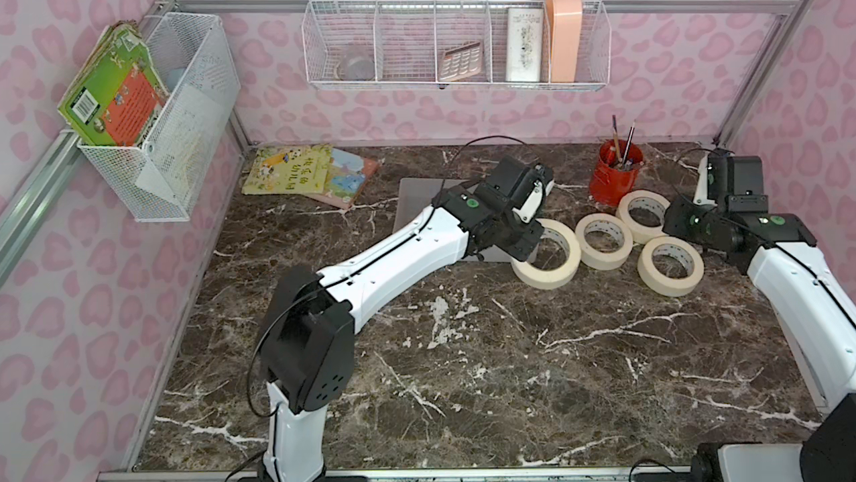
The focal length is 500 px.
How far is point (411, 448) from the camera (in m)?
0.801
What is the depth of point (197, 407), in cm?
84.6
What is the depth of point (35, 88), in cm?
67.6
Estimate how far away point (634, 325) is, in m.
0.935
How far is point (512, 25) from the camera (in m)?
0.941
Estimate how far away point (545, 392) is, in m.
0.856
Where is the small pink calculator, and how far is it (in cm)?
(457, 62), 96.8 cm
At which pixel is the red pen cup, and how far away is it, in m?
(616, 166), 1.029 m
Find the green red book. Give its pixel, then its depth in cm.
(114, 95), 73.3 cm
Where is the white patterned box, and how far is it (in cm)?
(523, 26), 93.9 cm
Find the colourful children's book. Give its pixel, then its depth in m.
(328, 172), 1.164 m
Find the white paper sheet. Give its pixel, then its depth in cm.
(187, 120), 87.8 cm
